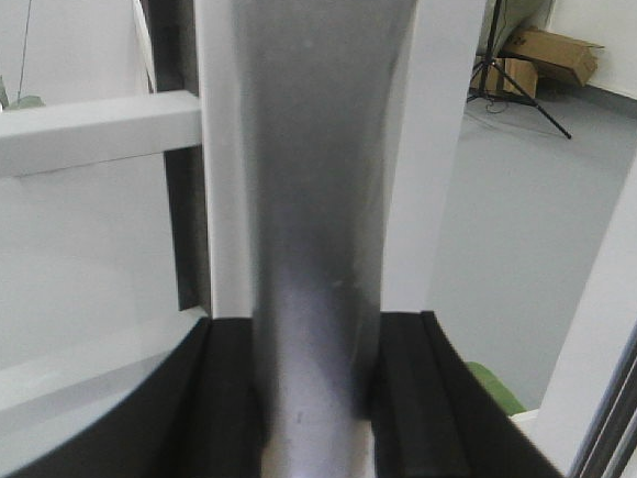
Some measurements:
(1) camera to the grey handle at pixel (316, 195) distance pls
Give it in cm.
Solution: 8.6
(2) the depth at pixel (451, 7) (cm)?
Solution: 19.8
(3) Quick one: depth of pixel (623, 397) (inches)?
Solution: 17.9
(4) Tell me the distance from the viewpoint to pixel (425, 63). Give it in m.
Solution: 0.206
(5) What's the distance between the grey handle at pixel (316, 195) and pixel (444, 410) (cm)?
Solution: 3.8
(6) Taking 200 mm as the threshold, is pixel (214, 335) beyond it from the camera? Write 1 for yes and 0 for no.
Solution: 0
